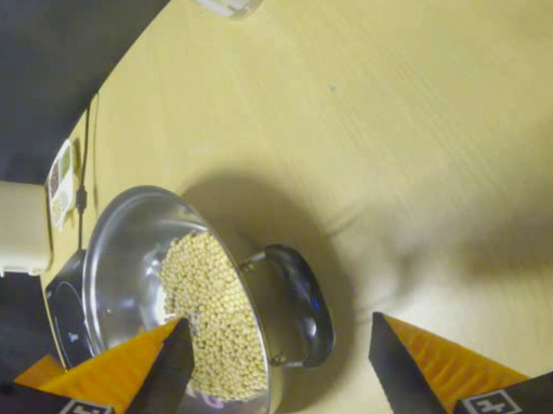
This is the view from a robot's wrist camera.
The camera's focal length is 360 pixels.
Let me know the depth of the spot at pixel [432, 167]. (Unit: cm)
19.9

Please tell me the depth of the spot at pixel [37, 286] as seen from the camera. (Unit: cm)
87.0

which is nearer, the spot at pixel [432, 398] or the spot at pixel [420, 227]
spot at pixel [432, 398]

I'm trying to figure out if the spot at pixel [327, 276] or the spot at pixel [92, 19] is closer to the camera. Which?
spot at pixel [327, 276]

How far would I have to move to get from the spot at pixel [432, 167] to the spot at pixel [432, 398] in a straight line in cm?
15.9

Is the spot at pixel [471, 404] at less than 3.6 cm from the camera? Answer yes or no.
No

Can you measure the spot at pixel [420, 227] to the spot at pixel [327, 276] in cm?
7.8

